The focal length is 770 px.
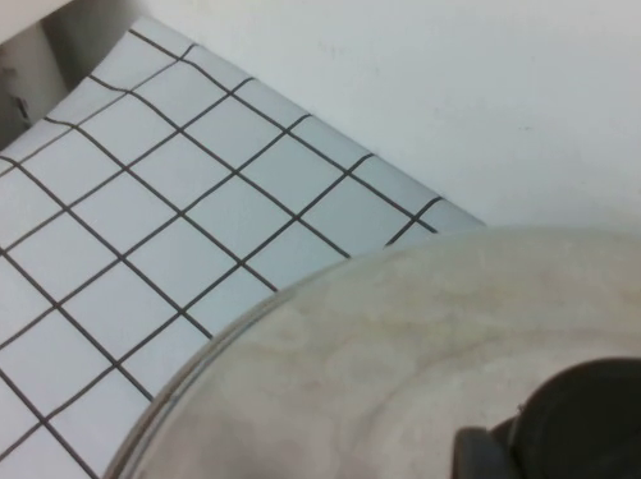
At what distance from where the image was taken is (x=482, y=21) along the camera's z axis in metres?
0.36

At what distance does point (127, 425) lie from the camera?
1.195 ft

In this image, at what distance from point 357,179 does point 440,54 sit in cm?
9.8

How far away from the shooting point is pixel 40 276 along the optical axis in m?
0.42

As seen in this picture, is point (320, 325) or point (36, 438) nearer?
point (320, 325)

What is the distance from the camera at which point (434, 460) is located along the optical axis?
0.17 meters

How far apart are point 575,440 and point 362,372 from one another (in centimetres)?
9.1

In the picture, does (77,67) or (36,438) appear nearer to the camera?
(36,438)

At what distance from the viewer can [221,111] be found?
1.630ft

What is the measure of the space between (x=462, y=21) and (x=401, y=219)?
0.387 ft

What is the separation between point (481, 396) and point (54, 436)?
24.8 cm

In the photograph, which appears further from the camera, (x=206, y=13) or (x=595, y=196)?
(x=206, y=13)

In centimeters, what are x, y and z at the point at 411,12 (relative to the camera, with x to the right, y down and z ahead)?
(4.4, -11.0, 38.4)

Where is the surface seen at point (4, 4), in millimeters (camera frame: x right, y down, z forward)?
(-195, -145, 491)

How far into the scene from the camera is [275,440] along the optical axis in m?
0.19

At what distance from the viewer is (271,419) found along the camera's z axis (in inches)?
7.52

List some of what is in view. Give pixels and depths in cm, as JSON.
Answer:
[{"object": "black knob", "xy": [610, 459], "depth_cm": 10.2}]

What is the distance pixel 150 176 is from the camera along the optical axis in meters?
0.47
